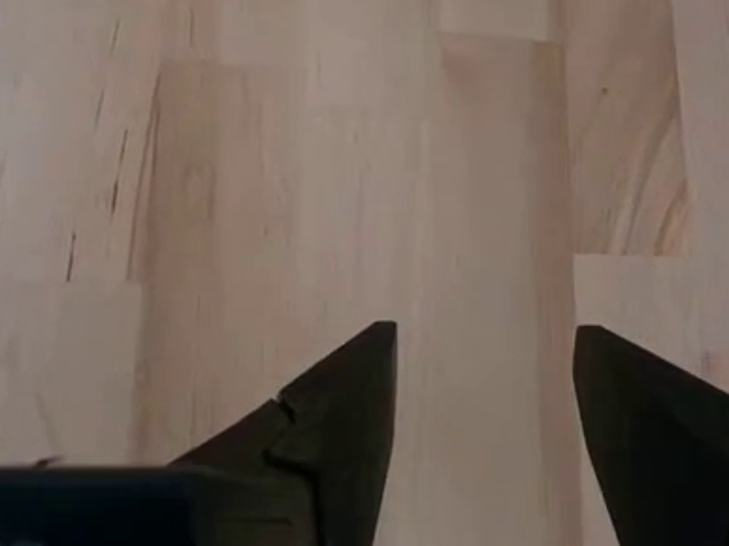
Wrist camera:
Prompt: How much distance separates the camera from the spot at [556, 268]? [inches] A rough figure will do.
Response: About 8 inches.

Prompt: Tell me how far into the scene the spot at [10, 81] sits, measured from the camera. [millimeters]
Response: About 197 millimeters.

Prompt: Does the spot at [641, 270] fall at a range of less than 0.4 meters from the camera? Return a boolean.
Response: True

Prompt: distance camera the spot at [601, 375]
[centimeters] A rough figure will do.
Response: About 9 centimeters.

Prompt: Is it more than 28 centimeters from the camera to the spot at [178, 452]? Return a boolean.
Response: False

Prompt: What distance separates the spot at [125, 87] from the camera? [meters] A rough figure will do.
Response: About 0.20 meters.

